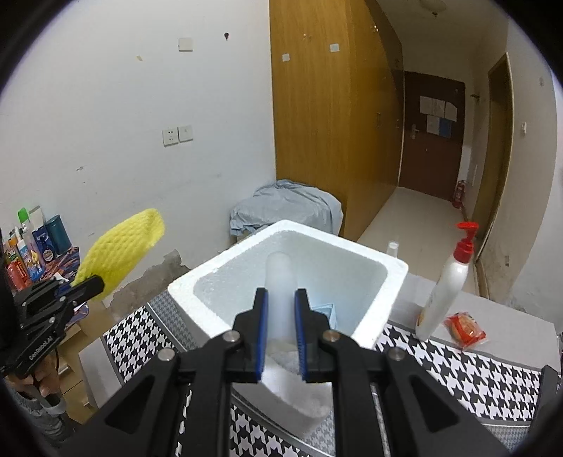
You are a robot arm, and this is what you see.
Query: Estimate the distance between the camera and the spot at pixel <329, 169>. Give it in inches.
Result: It's 52.7 inches away.
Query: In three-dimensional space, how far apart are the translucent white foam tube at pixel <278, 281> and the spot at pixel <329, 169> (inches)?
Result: Just about 52.7 inches.
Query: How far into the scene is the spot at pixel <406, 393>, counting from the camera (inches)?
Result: The spot at pixel <406, 393> sits about 1.7 inches away.
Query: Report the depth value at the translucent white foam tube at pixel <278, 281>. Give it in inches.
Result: Close to 5.2 inches.
